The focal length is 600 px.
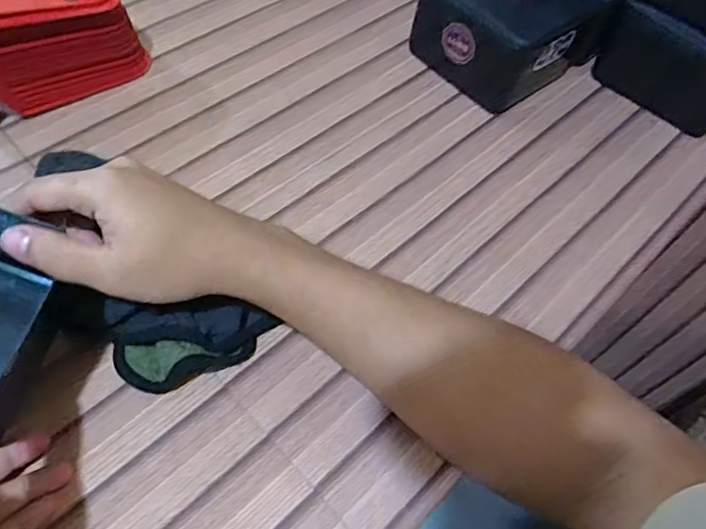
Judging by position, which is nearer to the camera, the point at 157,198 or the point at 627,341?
the point at 157,198

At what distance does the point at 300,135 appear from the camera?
0.52 metres

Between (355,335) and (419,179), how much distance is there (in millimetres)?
198

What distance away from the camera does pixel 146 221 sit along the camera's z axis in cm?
31.0

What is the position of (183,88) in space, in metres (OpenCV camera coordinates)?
(-0.155, -0.162, 0.537)

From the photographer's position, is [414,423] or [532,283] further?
[532,283]

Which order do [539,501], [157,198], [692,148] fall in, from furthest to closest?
[692,148] → [539,501] → [157,198]

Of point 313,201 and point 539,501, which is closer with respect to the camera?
point 539,501

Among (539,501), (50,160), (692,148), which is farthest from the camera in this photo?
(692,148)

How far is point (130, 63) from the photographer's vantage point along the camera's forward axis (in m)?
0.52

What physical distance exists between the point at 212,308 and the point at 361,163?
195mm

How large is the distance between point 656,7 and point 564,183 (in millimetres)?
180

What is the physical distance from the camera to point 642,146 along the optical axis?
1.905ft

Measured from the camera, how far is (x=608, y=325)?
0.95 metres

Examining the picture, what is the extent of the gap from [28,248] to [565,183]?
0.43 m

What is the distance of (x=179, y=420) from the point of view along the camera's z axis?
0.38m

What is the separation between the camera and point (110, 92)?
51.9cm

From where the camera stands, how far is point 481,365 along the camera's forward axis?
1.138 ft

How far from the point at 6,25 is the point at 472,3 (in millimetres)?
379

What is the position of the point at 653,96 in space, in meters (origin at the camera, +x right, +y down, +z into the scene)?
(0.285, -0.161, 0.594)

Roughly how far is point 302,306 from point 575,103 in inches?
16.04

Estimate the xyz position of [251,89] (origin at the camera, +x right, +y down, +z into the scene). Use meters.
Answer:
(-0.095, -0.163, 0.548)

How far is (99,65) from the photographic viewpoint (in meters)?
0.50
